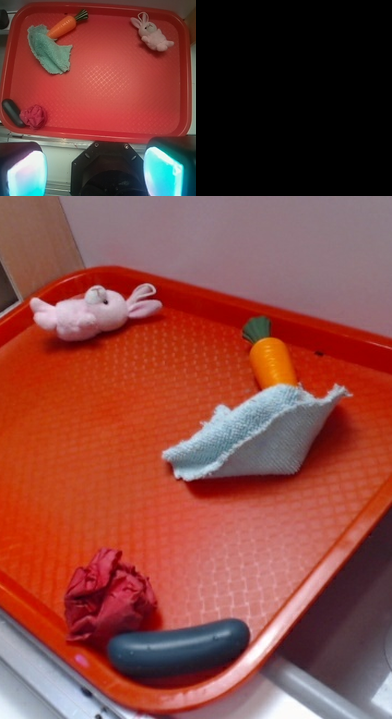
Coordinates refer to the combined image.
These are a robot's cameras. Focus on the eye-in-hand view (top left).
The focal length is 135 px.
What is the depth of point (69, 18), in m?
0.28
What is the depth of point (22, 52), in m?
0.30
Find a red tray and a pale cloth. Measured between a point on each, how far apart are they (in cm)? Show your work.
Red tray: at (97, 122), depth ≈ 28.5 cm
Pale cloth: at (48, 51), depth ≈ 27.6 cm
Offset in the image plane ≈ 18.0 cm
Depth offset = 28.5 - 27.6 = 0.9 cm
Straight-line distance = sqrt(offset in the image plane^2 + depth offset^2) = sqrt(18.0^2 + 0.9^2) = 18.0 cm
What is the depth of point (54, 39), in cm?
29.1
